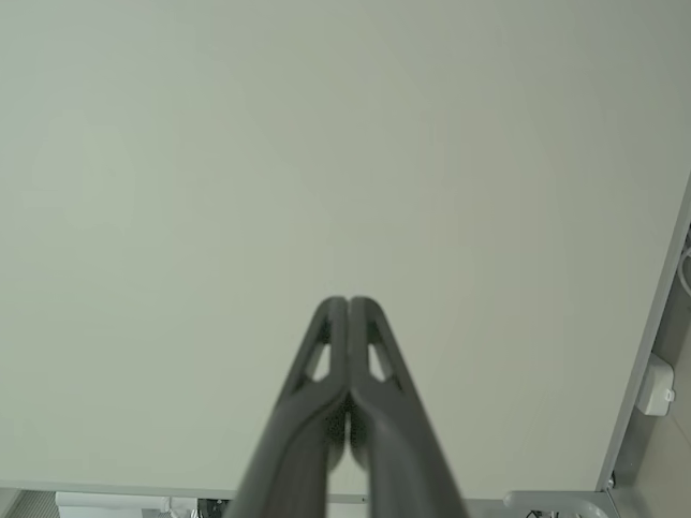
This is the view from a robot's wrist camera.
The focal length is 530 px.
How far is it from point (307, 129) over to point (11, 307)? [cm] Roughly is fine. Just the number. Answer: 55
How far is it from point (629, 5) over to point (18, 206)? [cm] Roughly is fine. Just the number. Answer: 84
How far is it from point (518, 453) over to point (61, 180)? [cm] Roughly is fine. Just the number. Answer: 86
